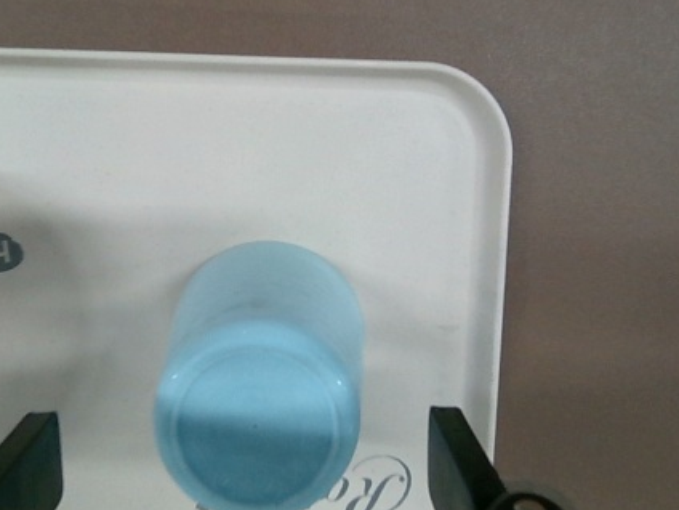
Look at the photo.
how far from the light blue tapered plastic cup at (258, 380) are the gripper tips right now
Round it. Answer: about 2 centimeters
